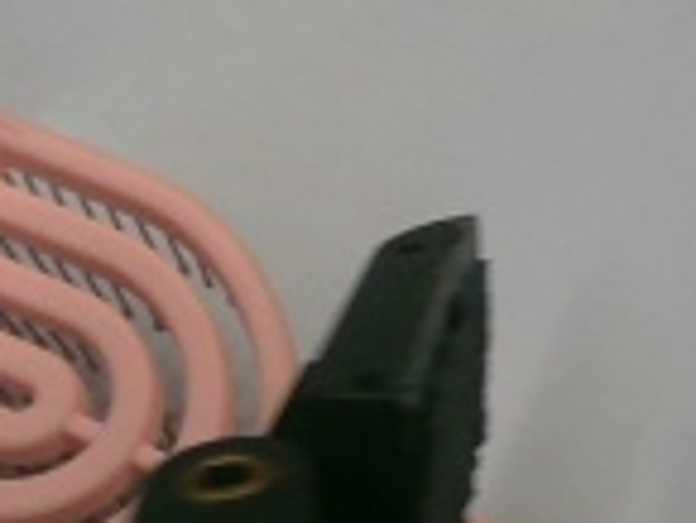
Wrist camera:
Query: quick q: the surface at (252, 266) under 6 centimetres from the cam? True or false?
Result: False.
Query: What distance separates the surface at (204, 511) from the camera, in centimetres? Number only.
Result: 6.8
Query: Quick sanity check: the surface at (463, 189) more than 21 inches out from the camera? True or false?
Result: False.
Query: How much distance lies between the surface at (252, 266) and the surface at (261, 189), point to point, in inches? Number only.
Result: 2.4
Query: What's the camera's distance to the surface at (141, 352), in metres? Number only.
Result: 0.158
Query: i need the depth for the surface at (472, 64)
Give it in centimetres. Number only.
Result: 24.2
